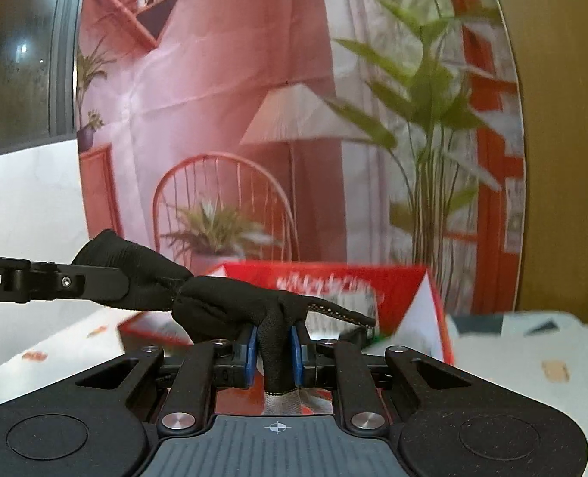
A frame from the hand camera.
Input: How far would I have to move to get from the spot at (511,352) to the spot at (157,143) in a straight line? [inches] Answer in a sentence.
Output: Between the spot at (511,352) and the spot at (157,143), the distance is 35.1 inches.
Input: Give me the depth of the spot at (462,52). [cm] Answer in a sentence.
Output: The spot at (462,52) has a depth from the camera of 50.2 centimeters.
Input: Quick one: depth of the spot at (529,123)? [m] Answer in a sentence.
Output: The spot at (529,123) lies at roughly 0.487 meters from the camera.
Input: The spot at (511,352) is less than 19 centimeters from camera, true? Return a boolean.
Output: false
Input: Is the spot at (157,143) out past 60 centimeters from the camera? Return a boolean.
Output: true
